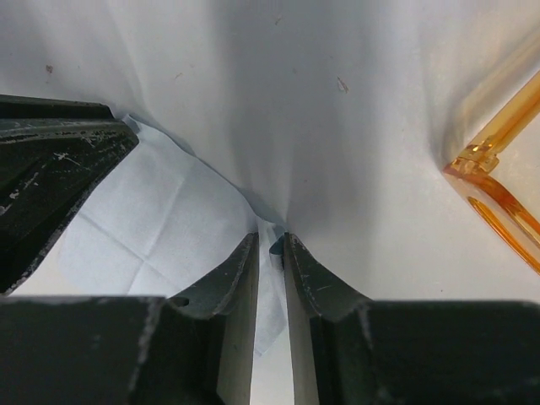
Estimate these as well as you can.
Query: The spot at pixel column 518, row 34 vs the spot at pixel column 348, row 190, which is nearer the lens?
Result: spot at pixel column 518, row 34
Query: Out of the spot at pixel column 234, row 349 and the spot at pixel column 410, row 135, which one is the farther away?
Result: spot at pixel column 410, row 135
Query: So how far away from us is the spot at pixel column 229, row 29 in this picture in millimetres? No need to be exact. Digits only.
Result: 127
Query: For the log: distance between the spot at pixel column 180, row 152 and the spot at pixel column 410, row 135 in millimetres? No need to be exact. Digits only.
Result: 99
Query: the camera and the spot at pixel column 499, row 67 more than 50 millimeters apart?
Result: yes
